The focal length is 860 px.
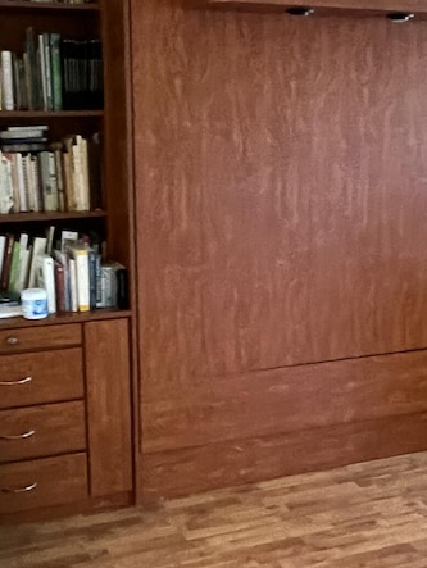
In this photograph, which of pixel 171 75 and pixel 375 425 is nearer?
pixel 171 75

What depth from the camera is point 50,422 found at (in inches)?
119

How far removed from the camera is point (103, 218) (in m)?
3.34

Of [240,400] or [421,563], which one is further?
[240,400]

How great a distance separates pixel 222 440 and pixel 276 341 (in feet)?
1.41

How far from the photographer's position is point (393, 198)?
3.35 m

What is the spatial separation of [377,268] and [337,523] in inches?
39.5

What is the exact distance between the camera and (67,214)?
315 centimetres

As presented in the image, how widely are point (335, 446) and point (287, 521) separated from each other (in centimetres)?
51

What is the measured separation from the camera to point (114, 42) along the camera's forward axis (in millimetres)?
3010

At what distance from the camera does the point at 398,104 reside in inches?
129

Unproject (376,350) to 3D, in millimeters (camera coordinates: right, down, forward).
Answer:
(656, 269, 3443)

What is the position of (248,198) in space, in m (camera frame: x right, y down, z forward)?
(0.13, -0.31, 3.14)

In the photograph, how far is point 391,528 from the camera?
118 inches

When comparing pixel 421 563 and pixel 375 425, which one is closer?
pixel 421 563

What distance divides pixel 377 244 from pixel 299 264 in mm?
344

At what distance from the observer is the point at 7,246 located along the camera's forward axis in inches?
125

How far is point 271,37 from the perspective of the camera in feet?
10.1

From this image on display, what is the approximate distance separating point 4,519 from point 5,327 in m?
0.70

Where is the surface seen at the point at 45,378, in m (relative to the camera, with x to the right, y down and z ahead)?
(-0.57, 0.33, 2.98)

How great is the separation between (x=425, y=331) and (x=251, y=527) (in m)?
1.11
